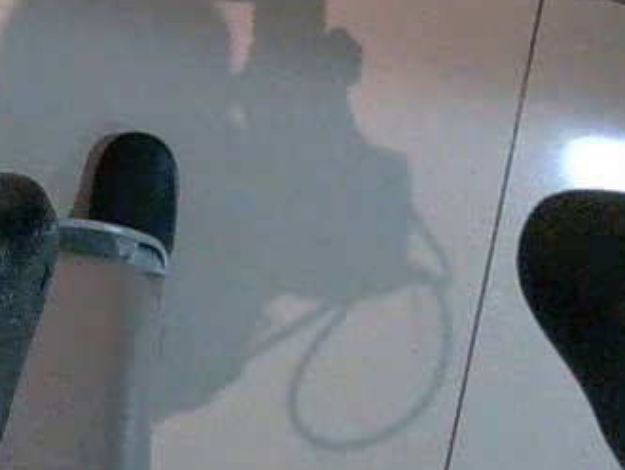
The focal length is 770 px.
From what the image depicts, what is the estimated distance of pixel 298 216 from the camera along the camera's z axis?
64.3 cm

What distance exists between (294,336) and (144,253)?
36.7cm

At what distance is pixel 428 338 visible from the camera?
685 millimetres

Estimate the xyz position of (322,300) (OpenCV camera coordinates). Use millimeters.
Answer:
(8, 54, 661)

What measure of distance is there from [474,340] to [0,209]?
63.9 cm

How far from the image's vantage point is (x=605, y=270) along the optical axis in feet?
0.293

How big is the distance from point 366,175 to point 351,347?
0.485ft

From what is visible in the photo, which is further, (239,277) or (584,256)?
(239,277)

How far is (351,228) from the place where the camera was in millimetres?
654

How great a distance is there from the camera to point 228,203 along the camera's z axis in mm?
630

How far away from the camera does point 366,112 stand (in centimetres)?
64.1

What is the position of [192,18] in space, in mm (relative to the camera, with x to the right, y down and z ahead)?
(-96, -174, 598)

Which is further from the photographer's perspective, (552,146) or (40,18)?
(552,146)

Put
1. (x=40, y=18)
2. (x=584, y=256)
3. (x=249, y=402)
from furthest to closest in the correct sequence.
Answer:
(x=249, y=402)
(x=40, y=18)
(x=584, y=256)

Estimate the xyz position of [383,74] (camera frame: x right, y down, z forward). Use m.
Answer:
(0.058, -0.133, 0.638)

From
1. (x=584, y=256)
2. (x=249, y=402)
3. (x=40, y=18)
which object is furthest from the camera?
(x=249, y=402)

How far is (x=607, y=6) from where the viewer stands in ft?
2.200

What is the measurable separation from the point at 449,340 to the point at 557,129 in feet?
0.665

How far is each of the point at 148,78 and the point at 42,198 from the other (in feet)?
1.717

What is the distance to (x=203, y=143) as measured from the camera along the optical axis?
0.617 m

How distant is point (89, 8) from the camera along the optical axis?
0.581 m

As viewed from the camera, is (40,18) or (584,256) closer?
(584,256)

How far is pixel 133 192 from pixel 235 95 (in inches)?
4.51
